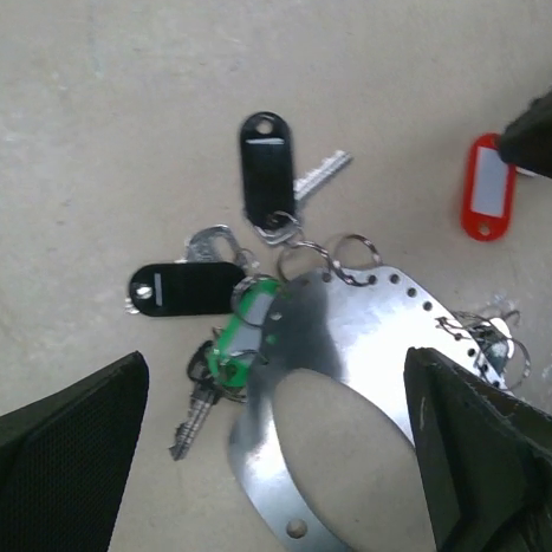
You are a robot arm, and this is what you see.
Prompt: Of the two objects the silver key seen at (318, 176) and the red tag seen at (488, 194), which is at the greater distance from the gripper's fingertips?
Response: The red tag

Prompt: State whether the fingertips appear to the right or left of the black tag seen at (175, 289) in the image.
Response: Right

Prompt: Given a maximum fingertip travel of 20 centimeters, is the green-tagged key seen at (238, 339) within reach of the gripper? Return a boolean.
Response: True

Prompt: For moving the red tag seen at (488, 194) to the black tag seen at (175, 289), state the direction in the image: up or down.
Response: Down

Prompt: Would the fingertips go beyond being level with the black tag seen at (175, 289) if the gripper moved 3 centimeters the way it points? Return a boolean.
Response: False

